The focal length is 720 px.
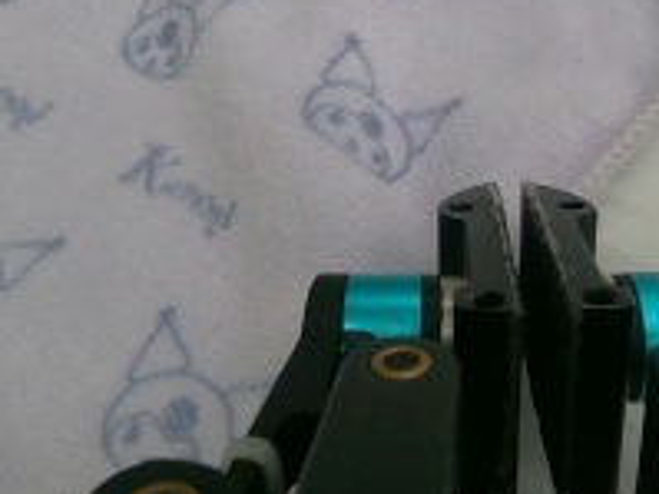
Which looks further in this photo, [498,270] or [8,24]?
[8,24]

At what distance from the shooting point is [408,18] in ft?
0.472

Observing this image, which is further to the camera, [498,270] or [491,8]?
[491,8]

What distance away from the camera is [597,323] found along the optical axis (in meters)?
0.073

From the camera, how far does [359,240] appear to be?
12.4 centimetres

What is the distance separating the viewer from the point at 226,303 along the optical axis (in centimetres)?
12.9

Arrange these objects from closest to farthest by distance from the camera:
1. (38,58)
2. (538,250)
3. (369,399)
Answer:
(369,399), (538,250), (38,58)

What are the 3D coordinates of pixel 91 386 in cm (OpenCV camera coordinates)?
(-3.9, 2.3, 12.8)

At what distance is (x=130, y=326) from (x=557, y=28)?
96 millimetres

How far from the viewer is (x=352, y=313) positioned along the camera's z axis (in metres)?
0.084

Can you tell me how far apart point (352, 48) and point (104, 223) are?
0.192 feet

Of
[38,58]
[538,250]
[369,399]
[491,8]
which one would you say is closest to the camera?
[369,399]

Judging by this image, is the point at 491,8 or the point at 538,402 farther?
the point at 491,8

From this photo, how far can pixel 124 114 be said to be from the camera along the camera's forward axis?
0.153 meters

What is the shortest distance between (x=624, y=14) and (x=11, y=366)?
0.128 meters

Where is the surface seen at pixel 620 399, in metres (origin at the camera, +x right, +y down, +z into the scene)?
(0.032, 0.017, 0.075)

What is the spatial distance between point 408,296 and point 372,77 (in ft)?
0.222

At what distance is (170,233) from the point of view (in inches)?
5.46

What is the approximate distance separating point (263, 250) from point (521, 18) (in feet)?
0.221

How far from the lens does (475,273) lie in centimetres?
8.4

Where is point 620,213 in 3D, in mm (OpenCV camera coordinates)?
(47, -5, 111)

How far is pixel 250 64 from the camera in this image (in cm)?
14.9

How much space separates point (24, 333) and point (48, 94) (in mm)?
54
